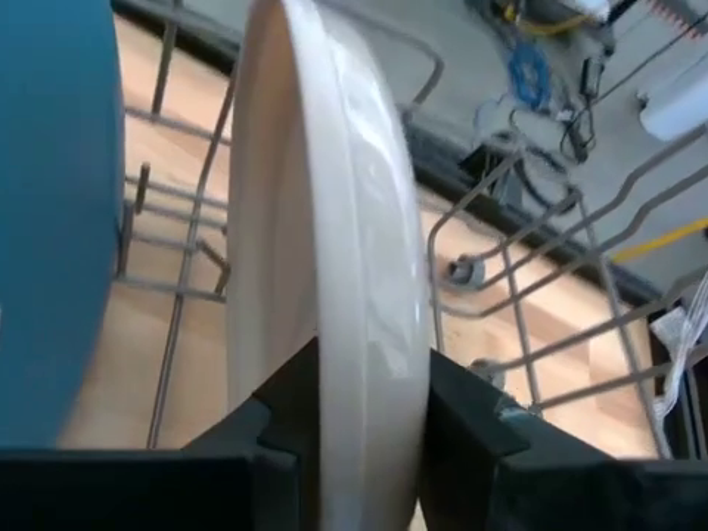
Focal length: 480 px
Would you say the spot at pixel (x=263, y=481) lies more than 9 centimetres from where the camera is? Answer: No.
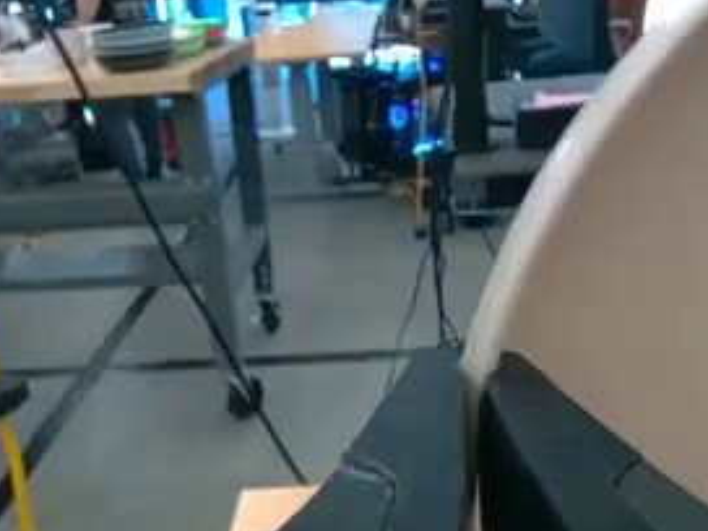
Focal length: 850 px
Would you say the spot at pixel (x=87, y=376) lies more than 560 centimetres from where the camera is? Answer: No.
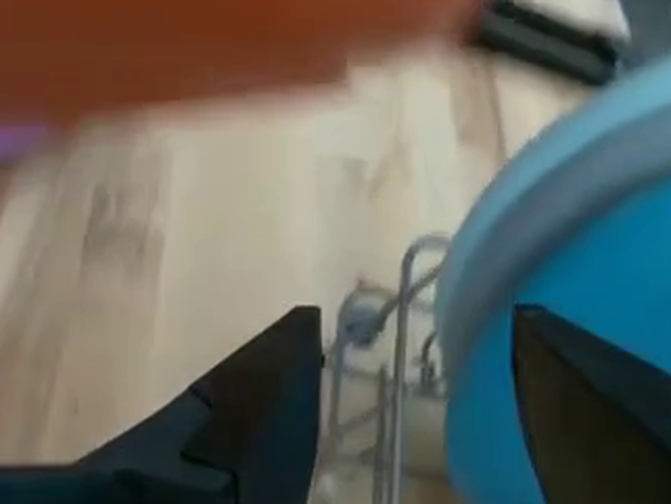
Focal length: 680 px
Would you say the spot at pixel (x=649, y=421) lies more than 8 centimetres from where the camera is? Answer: No.
